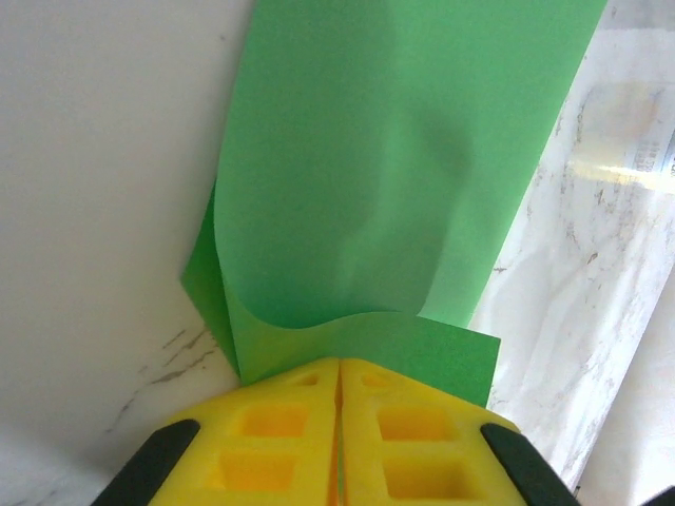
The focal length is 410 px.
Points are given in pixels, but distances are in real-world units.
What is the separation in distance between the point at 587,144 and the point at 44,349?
18.2cm

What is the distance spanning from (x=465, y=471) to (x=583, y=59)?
0.445ft

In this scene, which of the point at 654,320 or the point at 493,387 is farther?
the point at 654,320

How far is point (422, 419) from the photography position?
0.069 meters

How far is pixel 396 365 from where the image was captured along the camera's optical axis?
10.1 cm

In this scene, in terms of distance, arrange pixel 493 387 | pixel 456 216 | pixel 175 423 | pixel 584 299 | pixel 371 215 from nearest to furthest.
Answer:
pixel 175 423 < pixel 371 215 < pixel 456 216 < pixel 493 387 < pixel 584 299

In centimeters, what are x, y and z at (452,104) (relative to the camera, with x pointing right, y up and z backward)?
(2.6, 3.2, -9.1)

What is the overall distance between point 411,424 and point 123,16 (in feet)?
0.233

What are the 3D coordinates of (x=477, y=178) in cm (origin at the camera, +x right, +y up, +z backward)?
(3.7, 1.9, -10.8)

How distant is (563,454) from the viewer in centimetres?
39.5

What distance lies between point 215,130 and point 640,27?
18.4 centimetres

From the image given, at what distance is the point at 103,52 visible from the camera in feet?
0.148

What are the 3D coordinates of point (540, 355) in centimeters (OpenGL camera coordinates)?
(10.6, -5.4, -21.3)

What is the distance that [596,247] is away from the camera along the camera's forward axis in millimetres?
220

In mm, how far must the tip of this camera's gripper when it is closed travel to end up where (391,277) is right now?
26

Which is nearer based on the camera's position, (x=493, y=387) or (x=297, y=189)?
(x=297, y=189)

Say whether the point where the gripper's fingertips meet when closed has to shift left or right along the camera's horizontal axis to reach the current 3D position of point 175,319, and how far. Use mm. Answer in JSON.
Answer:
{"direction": "left", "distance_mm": 25}

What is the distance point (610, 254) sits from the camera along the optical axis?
249mm

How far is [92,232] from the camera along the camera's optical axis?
0.050 meters

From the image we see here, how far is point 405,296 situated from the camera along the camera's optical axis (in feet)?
0.339

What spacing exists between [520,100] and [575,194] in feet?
0.257

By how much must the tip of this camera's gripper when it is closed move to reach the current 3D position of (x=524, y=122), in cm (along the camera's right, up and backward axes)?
(5.3, 6.6, -2.1)

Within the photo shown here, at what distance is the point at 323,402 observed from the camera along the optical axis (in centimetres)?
6.9

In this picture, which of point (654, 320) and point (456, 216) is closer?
point (456, 216)

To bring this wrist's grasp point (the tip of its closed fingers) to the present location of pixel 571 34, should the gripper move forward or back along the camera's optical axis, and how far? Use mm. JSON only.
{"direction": "forward", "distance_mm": 23}

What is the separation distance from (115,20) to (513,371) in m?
0.195

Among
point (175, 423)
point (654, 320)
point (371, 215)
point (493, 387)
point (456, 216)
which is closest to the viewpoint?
point (175, 423)
